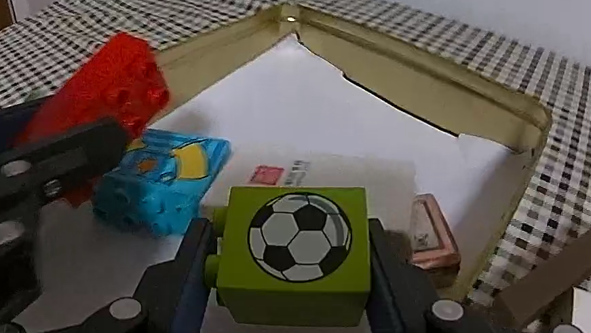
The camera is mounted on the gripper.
From the lens, the green football block at <294, 247> is about 4.0 inches away.
Edge to edge, the green football block at <294, 247> spans 1.5 inches.
